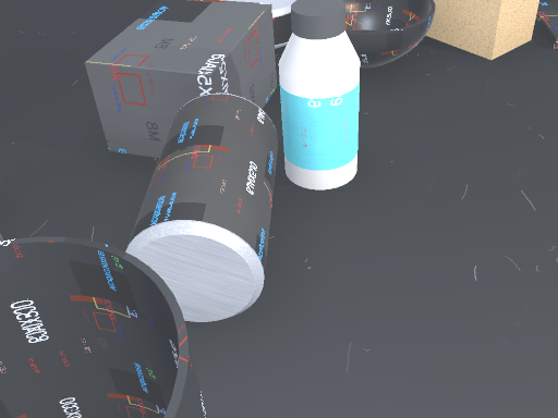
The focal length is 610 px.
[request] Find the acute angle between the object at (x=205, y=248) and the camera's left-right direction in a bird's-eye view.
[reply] approx. 87 degrees
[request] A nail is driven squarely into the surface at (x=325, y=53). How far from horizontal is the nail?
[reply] approx. 26 degrees
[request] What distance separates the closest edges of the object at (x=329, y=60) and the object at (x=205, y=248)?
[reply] approx. 0.007 m
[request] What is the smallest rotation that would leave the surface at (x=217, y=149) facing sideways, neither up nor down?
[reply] approx. 77 degrees
